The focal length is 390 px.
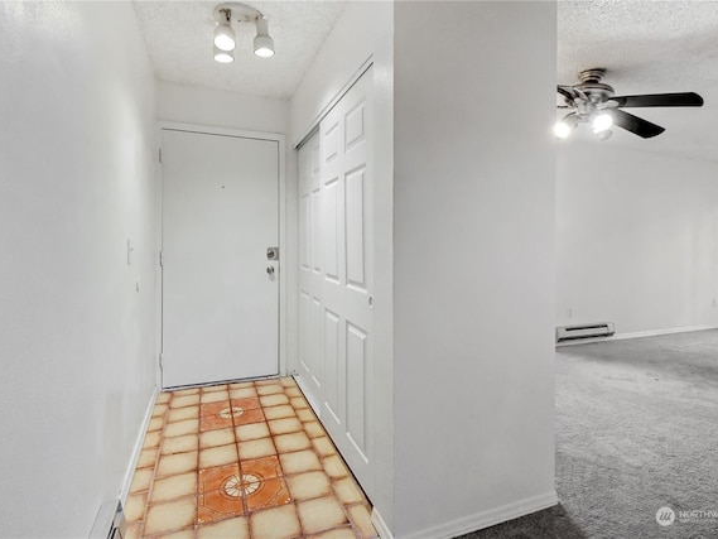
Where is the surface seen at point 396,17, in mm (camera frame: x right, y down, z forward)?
(132, -890, 1379)

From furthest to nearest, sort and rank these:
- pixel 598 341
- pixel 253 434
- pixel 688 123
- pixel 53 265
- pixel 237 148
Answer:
pixel 598 341
pixel 688 123
pixel 237 148
pixel 253 434
pixel 53 265

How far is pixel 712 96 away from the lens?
11.2 ft

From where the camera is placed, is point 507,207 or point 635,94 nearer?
point 507,207

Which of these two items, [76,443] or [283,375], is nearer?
[76,443]

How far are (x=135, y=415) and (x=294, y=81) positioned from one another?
245cm

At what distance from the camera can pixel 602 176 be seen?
16.4 feet

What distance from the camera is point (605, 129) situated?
2931 mm

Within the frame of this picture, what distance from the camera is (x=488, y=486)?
1587 mm

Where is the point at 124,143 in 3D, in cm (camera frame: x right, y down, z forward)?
(-111, -59, 180)

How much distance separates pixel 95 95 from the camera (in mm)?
1344

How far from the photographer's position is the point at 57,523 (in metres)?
0.99

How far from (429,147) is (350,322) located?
922mm

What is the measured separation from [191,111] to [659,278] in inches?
241

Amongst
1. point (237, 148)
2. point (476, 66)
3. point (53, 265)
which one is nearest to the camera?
point (53, 265)

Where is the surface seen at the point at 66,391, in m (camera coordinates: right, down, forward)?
(-0.82, 0.34, 1.05)

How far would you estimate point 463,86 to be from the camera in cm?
150

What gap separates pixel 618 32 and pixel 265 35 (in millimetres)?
2101

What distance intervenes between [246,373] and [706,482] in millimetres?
2864

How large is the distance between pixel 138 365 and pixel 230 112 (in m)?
2.03

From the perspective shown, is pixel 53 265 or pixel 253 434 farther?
pixel 253 434

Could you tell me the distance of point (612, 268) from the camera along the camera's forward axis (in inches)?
202

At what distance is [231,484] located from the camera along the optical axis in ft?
5.95
